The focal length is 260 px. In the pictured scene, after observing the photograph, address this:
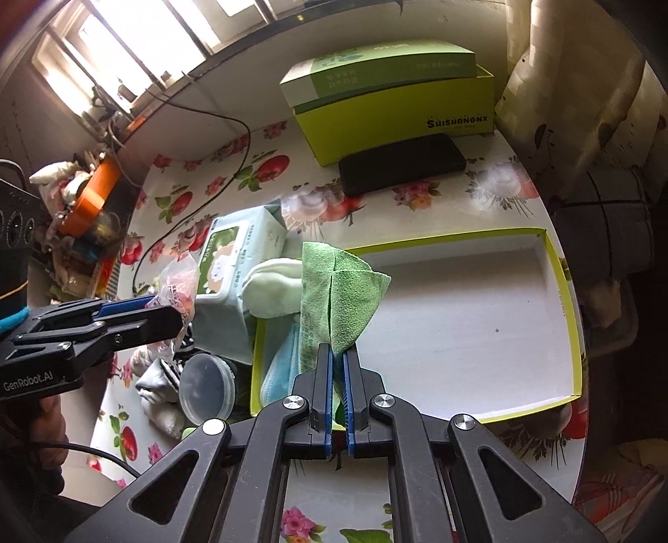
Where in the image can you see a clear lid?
(207, 389)

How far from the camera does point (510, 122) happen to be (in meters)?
0.256

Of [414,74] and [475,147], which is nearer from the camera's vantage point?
[414,74]

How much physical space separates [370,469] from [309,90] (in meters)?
0.404

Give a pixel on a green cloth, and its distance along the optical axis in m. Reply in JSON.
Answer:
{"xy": [338, 293], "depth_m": 0.118}

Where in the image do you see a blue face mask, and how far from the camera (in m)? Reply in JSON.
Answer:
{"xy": [280, 368], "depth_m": 0.216}

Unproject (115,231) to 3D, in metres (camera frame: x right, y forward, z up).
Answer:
(-0.637, 0.536, 0.154)

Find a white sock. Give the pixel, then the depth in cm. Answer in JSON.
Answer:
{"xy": [272, 288], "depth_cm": 20.0}

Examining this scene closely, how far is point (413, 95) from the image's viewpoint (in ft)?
0.806

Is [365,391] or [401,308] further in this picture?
[401,308]

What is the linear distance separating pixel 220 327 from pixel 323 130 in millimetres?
274

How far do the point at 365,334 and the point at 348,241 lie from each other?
4.26 inches

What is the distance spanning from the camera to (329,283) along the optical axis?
0.390 feet

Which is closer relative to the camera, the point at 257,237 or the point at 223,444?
the point at 223,444

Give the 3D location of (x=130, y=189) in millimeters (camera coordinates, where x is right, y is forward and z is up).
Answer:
(-600, 543, 279)

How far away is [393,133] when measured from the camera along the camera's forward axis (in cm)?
30.2

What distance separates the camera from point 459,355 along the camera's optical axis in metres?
0.192

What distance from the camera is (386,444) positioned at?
2.62 inches

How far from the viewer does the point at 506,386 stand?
16.6 cm

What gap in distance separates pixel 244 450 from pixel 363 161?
34.3 centimetres

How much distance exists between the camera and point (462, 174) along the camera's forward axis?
10.56 inches
